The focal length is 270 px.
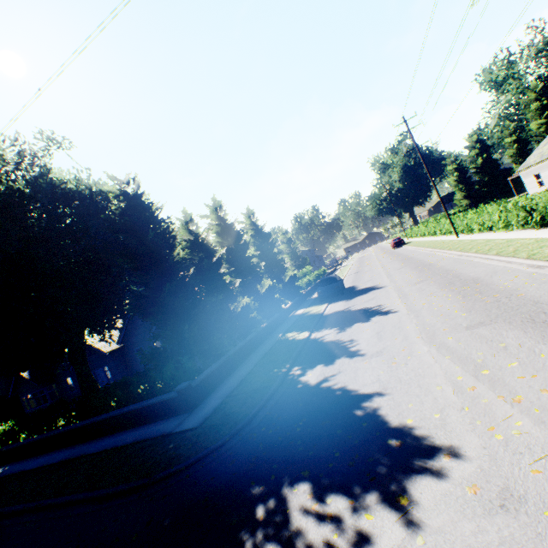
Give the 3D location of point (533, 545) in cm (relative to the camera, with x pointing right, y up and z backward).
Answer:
(230, -240, -242)

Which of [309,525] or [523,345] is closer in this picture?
[309,525]

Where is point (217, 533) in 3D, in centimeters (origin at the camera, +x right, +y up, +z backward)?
(-84, -380, -402)

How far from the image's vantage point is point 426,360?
20.7 feet

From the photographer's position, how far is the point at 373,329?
10078 millimetres

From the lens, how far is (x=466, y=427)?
3.97 m

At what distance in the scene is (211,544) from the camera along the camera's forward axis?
387 cm

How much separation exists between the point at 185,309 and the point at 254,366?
162 inches

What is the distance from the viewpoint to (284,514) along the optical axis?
384cm

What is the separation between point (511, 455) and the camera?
10.8 ft

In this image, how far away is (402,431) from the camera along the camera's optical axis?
14.5ft

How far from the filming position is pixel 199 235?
1622cm

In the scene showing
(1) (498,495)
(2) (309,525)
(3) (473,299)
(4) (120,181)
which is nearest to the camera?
(1) (498,495)

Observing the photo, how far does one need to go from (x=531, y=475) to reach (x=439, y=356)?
3384 mm

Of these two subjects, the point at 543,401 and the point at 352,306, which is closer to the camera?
the point at 543,401

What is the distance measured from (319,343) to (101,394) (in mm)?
9626

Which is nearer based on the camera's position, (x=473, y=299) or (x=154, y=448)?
(x=154, y=448)

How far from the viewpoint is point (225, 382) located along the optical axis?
36.7ft

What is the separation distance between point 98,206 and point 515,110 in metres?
82.1

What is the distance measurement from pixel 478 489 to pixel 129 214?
14275 mm

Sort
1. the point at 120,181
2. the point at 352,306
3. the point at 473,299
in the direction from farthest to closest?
the point at 352,306, the point at 120,181, the point at 473,299

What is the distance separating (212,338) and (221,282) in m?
5.10

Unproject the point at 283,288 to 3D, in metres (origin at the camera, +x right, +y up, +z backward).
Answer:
(0.94, -1.35, -26.25)
